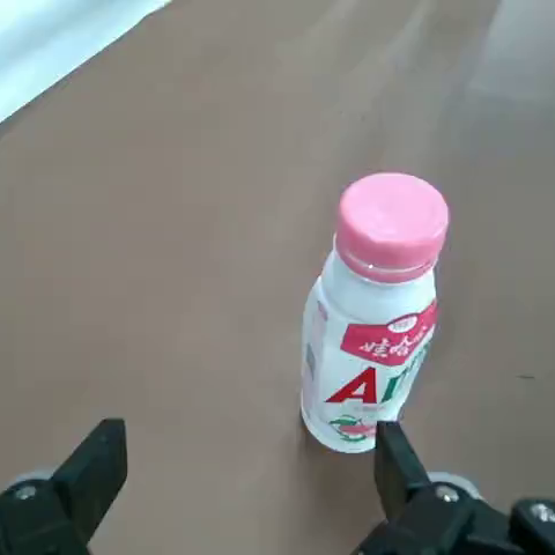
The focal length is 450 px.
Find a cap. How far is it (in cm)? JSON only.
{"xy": [391, 221], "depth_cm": 15.9}
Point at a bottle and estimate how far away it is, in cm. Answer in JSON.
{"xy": [367, 360], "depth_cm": 20.2}
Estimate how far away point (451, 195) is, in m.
0.45
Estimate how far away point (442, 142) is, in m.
0.50
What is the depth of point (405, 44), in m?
0.63
